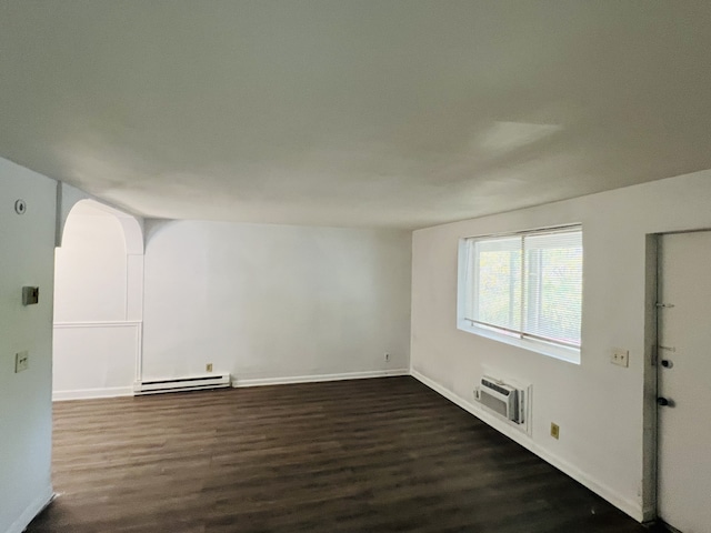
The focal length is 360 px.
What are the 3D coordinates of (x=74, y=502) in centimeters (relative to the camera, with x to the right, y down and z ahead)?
(-190, 160, 245)

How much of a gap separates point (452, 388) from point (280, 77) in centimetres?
420

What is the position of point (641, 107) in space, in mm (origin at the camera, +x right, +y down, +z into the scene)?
(965, -538, 1219)

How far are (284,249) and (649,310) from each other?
13.0 feet

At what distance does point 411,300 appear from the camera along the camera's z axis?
555cm

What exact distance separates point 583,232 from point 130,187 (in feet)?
11.3

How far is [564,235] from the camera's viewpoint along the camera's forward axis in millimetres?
3068

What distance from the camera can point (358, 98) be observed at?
1194 millimetres

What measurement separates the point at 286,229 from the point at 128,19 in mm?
4205

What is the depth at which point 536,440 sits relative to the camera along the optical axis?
321 centimetres

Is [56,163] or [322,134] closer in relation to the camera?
[322,134]

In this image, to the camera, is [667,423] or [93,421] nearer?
[667,423]

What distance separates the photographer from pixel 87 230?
4320 mm

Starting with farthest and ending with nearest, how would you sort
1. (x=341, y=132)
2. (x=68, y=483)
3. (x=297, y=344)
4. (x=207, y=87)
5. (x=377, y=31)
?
(x=297, y=344) > (x=68, y=483) > (x=341, y=132) > (x=207, y=87) > (x=377, y=31)

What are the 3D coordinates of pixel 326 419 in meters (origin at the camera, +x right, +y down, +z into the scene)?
(-0.31, 1.63, 3.85)

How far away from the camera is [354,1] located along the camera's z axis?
760mm

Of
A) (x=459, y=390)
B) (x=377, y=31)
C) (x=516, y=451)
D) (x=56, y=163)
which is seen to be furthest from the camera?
(x=459, y=390)

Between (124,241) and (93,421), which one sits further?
(124,241)

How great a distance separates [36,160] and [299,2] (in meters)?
2.08

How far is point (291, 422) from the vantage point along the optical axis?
12.3 feet

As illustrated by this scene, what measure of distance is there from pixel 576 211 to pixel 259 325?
3.90 metres

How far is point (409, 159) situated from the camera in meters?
1.86

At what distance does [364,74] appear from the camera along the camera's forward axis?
105 cm
